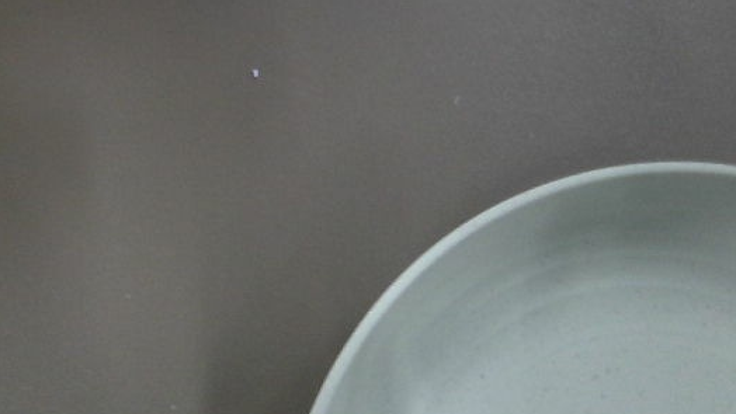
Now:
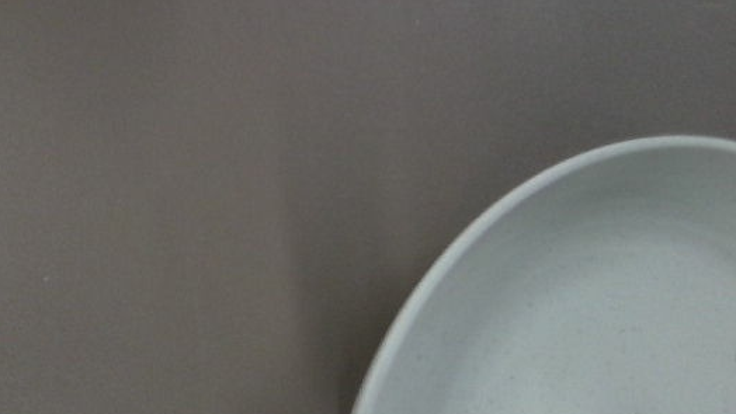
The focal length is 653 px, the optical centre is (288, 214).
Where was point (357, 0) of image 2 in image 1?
[470, 119]
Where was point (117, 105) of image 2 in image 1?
[240, 233]
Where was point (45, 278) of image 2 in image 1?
[173, 410]
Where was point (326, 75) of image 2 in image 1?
[445, 193]
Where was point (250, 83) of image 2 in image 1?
[370, 205]
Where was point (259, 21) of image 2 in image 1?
[374, 145]
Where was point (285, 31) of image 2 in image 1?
[401, 153]
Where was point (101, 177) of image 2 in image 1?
[227, 305]
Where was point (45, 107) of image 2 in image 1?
[172, 238]
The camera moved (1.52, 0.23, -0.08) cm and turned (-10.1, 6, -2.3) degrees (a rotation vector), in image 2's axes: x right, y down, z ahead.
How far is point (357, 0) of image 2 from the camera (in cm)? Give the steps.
Same point in image 1: (470, 119)
Lens distortion: small
Corrected for the turn = (470, 119) rotated by (10.1, -6, 2.3) degrees = (410, 7)
Shift in x = 410 - 357 = 53 px
Pixels from centre = 410 - 288 = 122 px
Depth = (focal length · move right - pixels from centre · move ahead) / shift = (653 · 1.52 - 122 · (-0.08)) / 53 = (992.56 - (-9.76)) / 53 = 1002.32 / 53 = 18.9 cm
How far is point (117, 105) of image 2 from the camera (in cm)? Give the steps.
Same point in image 1: (240, 233)
Lens distortion: small
Corrected for the turn = (240, 233) rotated by (10.1, -6, 2.3) degrees = (171, 113)
Shift in x = 171 - 117 = 54 px
Pixels from centre = 171 - 288 = -117 px
Depth = (focal length · move right - pixels from centre · move ahead) / shift = (653 · 1.52 - (-117) · (-0.08)) / 54 = (992.56 - 9.36) / 54 = 983.2 / 54 = 18.2 cm
